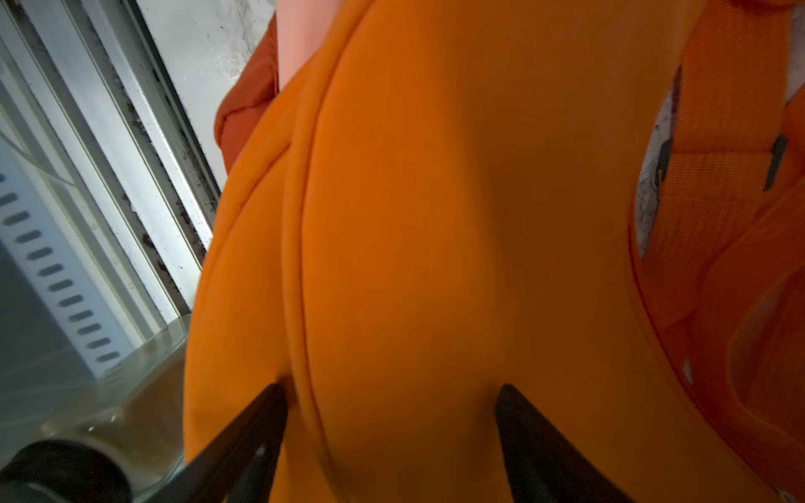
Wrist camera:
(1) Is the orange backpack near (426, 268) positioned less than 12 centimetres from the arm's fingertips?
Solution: yes
